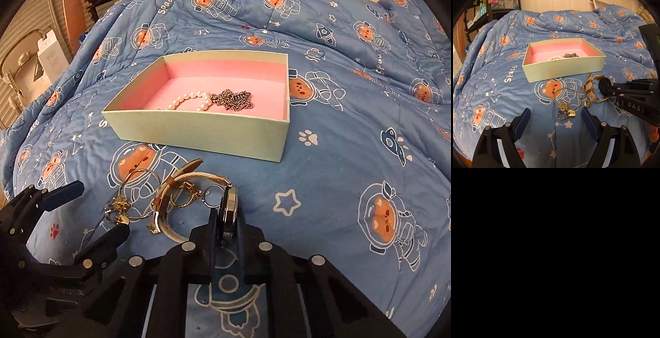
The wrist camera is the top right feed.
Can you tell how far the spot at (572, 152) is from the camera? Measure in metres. 0.081 m
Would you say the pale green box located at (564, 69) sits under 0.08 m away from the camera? nope
